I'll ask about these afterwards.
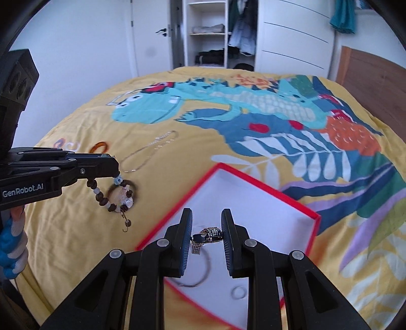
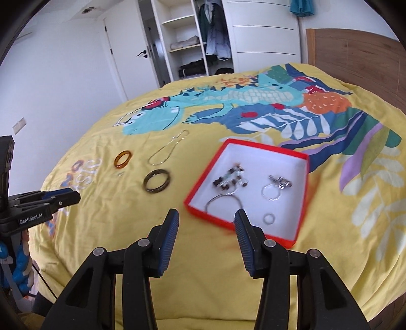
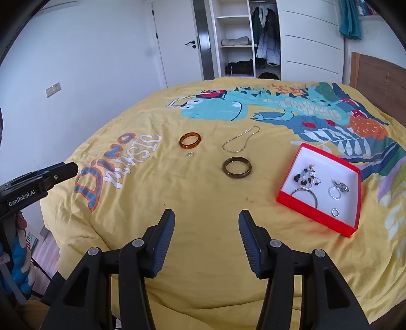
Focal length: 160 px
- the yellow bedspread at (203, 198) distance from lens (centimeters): 34.2
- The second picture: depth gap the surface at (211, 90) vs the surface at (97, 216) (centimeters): 50.4
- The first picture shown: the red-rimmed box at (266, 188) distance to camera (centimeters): 24.5
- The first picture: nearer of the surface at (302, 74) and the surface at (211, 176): surface at (211, 176)
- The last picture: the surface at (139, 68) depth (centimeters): 172.9
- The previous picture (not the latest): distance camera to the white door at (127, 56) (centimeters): 150.0
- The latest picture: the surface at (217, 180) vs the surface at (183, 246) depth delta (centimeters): 11.6
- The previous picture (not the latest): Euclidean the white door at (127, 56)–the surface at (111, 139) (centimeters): 182.2
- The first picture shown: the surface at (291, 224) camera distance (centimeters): 22.8
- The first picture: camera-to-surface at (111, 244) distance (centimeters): 21.0
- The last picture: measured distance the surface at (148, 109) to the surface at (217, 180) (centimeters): 72.1
